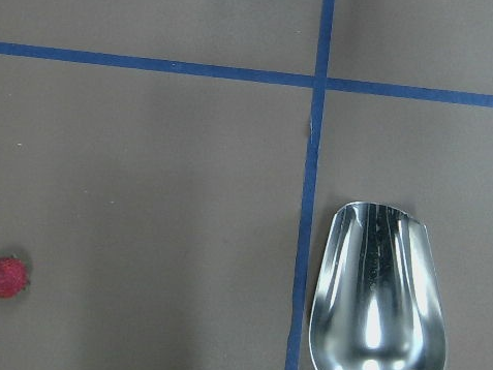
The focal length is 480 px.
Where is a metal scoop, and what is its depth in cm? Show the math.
Location: (376, 330)
Endpoints: (314, 297), (438, 297)
Size in pixels = 438 - 314 = 124 px
Physical size ~ 9.3 cm
Depth = focal length * physical size / size in pixels = 480 * 9.3 / 124 = 36.0 cm
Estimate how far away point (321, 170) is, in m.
0.390
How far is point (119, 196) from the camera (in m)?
0.390
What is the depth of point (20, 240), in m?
0.388
